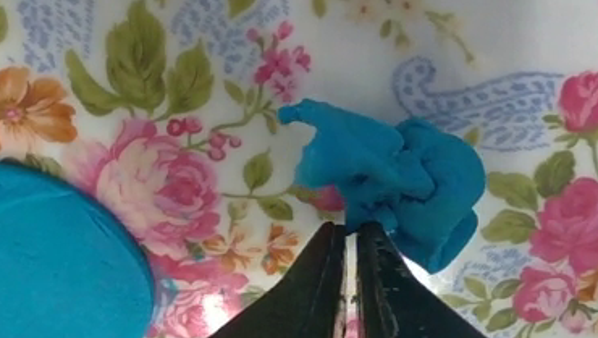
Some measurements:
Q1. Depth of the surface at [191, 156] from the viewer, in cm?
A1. 14.7 cm

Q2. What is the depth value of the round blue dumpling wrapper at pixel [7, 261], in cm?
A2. 16.1 cm

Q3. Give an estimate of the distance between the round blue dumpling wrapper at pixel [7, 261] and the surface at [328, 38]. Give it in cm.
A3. 8.9 cm

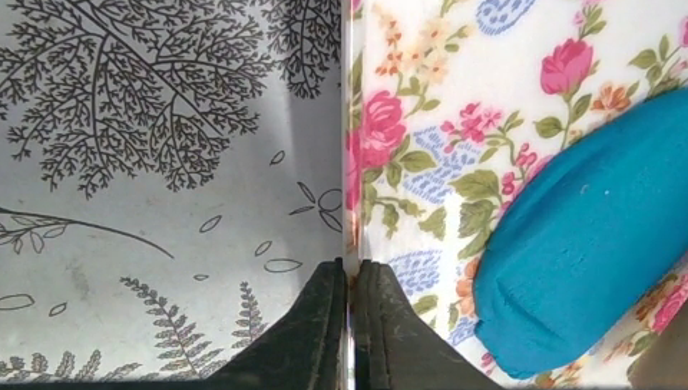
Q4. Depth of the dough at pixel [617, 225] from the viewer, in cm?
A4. 18.6 cm

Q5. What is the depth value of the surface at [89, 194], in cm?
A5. 12.5 cm

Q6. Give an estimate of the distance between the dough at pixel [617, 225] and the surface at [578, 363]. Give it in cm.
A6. 7.2 cm

